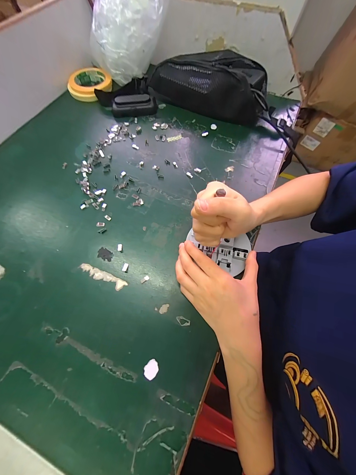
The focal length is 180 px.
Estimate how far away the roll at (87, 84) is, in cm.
47.4
